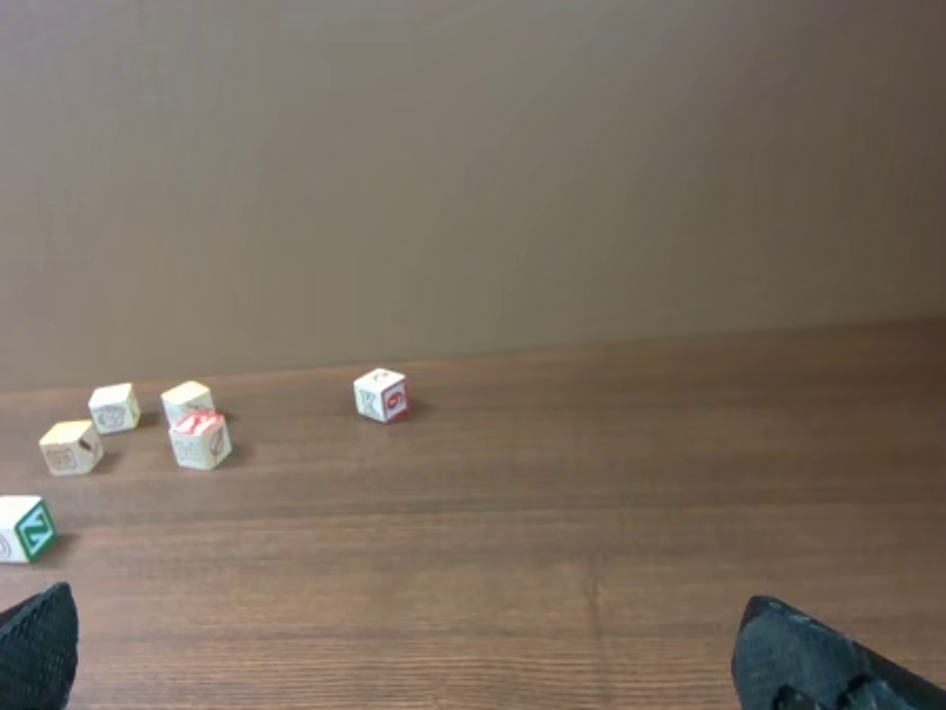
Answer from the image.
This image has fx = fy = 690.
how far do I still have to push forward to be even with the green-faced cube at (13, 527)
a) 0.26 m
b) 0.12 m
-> a)
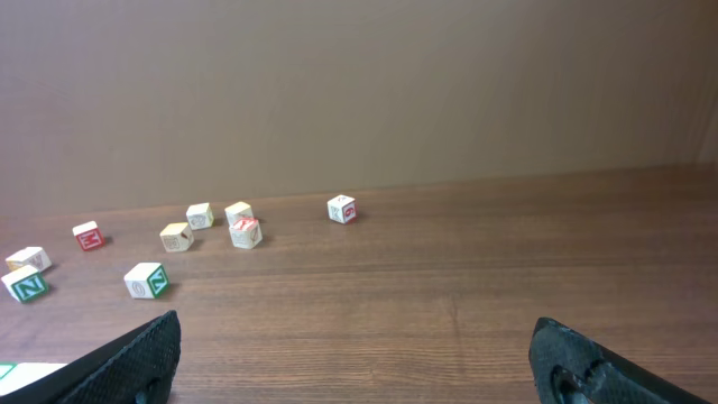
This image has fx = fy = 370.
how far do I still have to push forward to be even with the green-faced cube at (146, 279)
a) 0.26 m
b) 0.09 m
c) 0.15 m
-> a)
